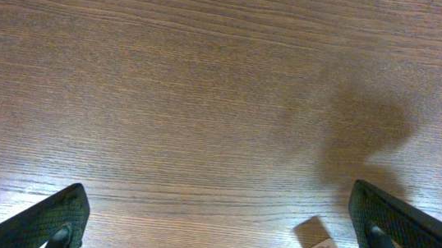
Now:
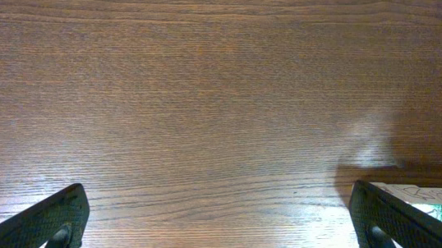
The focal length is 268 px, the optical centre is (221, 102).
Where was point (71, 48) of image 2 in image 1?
[206, 58]
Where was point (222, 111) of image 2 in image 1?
[326, 130]
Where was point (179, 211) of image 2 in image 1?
[269, 214]
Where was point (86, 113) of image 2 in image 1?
[207, 117]
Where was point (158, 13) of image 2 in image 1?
[289, 38]
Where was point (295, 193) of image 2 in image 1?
hidden
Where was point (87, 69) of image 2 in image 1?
[217, 78]
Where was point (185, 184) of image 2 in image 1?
[280, 191]
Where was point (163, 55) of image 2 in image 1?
[286, 75]
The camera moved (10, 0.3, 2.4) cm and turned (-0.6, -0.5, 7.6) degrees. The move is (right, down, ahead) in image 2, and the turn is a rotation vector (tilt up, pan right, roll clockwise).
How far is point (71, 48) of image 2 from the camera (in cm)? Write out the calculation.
In image 1: (206, 58)
Lens distortion: small
With the camera's turn undone = (206, 58) rotated by (0.6, 0.5, -7.6) degrees = (202, 57)
Shift in x = 202 − 71 = 131 px
Pixels from centre = 202 − 221 = -19 px
Depth = (focal length × move right − pixels from centre × move ahead) ÷ shift = (268 × 10 − (-19) × 2.4) ÷ 131 = (2680 − (-45.6)) ÷ 131 = 2725.6 ÷ 131 = 20.8 cm
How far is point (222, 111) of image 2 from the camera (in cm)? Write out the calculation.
In image 1: (326, 130)
Lens distortion: small
With the camera's turn undone = (326, 130) rotated by (0.6, 0.5, -7.6) degrees = (331, 113)
Shift in x = 331 − 222 = 109 px
Pixels from centre = 331 − 221 = 110 px
Depth = (focal length × move right − pixels from centre × move ahead) ÷ shift = (268 × 10 − 110 × 2.4) ÷ 109 = (2680 − 264) ÷ 109 = 2416 ÷ 109 = 22.2 cm
